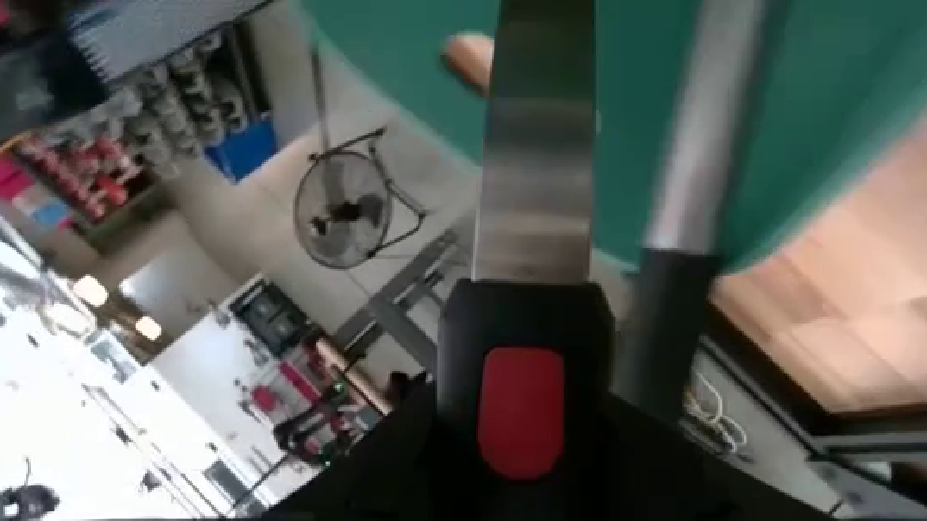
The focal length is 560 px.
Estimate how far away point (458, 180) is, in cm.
231.4
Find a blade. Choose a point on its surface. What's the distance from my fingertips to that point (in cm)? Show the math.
Where the fingertips would meet: pixel (510, 413), depth: about 11.0 cm
Blade: pixel (541, 121), depth: about 8.4 cm
Forward = object depth - fingertip depth = 8.4 - 11.0 = -2.6 cm
Right of the fingertips: about 0.2 cm
Down from the fingertips: about -4.8 cm
Distance = sqrt(forward^2 + right^2 + down^2) = sqrt((-2.6)^2 + 0.2^2 + (-4.8)^2) = 5.5 cm
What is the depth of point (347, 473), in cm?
7.0
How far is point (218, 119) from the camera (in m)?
3.107
